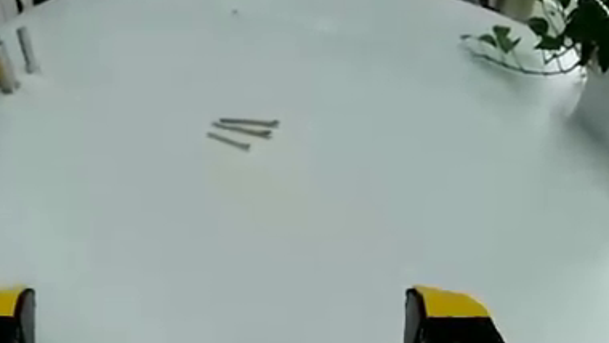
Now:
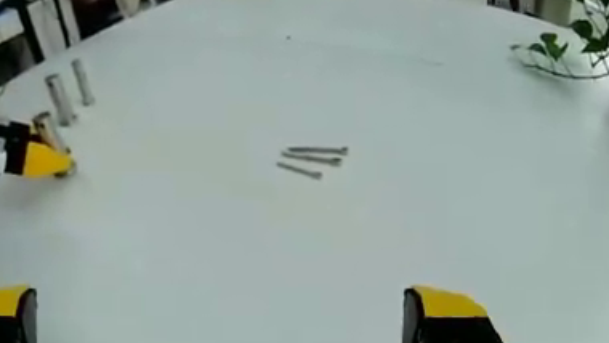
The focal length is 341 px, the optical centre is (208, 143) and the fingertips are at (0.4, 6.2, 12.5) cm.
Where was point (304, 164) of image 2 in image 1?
[234, 135]
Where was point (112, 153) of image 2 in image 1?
[52, 118]
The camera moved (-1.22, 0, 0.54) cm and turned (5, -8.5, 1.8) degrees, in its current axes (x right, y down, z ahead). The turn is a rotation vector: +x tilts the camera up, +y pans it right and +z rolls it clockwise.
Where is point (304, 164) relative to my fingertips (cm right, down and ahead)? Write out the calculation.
In image 1: (234, 135)
Lens distortion: too large to triangulate
Depth ≈ 27.5 cm
Right of the camera ≈ 7.9 cm
Down from the camera ≈ 1.8 cm
From the fingertips = (right, down, depth) − fingertips = (7.9, 1.8, 27.5) − (0.4, 6.2, 12.5) = (7.5, -4.4, 15.0) cm
Between the fingers? no
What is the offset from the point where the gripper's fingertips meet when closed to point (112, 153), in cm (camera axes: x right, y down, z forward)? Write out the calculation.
In image 1: (52, 118)
Lens distortion: too large to triangulate
Depth ≈ 33.1 cm
Right of the camera ≈ -9.6 cm
Down from the camera ≈ 1.0 cm
From the fingertips = (right, down, depth) − fingertips = (-9.6, 1.0, 33.1) − (0.4, 6.2, 12.5) = (-10.0, -5.2, 20.6) cm
Between the fingers? no
